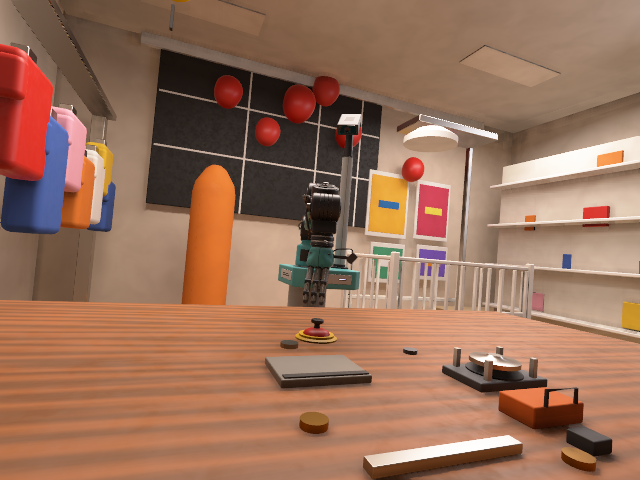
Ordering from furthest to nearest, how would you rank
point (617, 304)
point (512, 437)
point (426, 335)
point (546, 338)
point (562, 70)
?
point (562, 70) → point (617, 304) → point (546, 338) → point (426, 335) → point (512, 437)

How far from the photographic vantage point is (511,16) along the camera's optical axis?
314.0 centimetres

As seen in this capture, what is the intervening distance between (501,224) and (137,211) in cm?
456.8

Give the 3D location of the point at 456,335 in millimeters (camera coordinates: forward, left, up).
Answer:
(1067, -408, -286)

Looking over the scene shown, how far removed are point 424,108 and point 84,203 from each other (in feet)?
14.499

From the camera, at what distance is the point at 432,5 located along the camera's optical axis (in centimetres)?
308.4

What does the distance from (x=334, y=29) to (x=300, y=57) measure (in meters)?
0.672

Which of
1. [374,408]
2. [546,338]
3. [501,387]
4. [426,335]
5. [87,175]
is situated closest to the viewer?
[374,408]

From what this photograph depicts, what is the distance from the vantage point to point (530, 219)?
4644 mm

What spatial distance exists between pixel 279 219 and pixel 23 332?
3.774 m

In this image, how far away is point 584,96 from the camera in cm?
444.9

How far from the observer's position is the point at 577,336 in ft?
3.996

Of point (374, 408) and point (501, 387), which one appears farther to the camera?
point (501, 387)

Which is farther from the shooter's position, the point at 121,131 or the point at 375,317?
the point at 121,131

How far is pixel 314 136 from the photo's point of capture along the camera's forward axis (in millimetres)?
4545

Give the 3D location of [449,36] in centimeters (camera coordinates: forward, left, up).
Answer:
(348.8, -126.7, 199.1)

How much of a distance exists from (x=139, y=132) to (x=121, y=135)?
7.16 inches

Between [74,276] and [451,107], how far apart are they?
5.152m

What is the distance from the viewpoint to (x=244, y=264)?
4323 millimetres

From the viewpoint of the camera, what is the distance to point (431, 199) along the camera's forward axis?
5.165 metres

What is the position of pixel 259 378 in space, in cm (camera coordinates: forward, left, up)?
(58.6, 9.9, -22.8)

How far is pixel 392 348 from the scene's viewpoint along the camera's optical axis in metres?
0.851

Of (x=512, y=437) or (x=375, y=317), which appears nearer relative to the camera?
(x=512, y=437)
